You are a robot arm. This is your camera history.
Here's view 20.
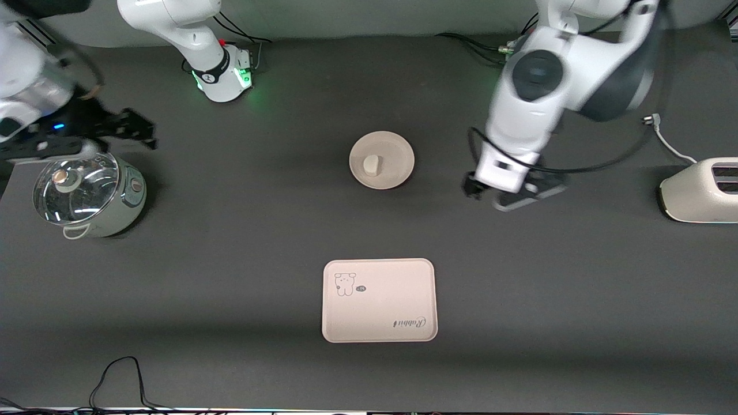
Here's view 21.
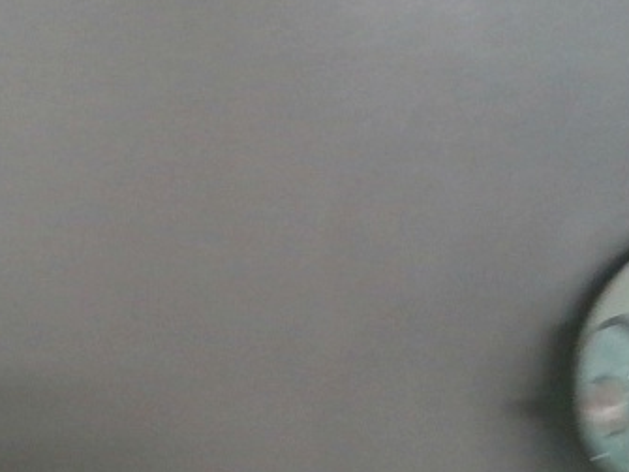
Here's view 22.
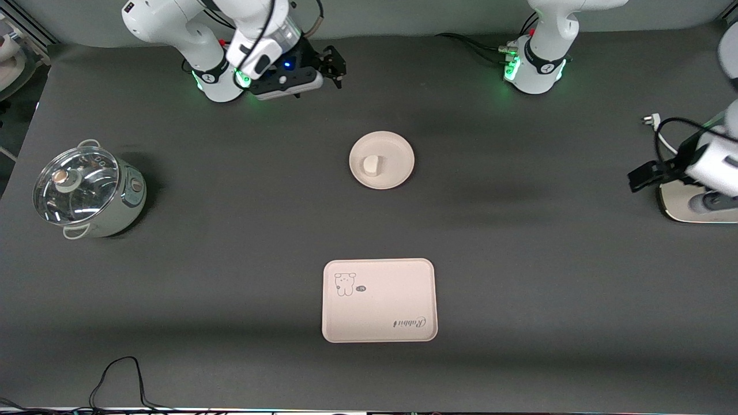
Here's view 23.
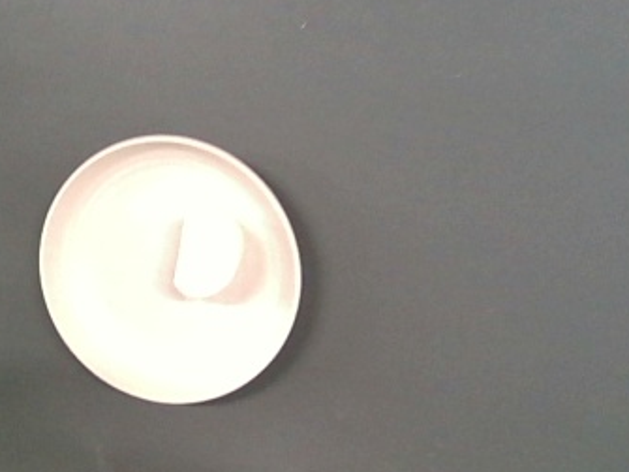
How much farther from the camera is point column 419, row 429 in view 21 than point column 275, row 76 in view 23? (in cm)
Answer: 10.9 cm
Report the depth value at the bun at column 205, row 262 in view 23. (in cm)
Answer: 49.1 cm
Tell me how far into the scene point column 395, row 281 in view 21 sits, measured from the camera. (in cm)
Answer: 60.2 cm
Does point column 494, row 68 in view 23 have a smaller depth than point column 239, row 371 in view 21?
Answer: yep
